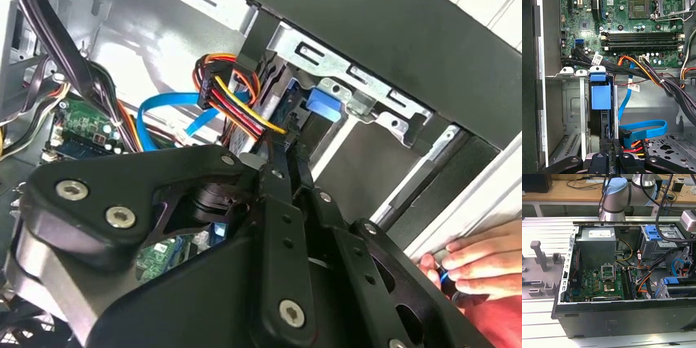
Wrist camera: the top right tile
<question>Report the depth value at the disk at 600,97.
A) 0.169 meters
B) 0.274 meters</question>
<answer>A</answer>
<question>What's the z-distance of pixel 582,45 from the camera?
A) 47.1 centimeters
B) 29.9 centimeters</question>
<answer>B</answer>
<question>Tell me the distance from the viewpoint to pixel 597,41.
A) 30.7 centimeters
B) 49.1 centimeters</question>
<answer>A</answer>
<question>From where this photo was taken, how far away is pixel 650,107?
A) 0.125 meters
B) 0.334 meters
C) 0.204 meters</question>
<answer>B</answer>
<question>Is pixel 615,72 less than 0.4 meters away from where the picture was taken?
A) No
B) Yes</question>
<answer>B</answer>
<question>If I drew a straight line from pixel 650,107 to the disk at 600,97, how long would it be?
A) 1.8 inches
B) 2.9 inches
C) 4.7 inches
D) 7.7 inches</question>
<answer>D</answer>
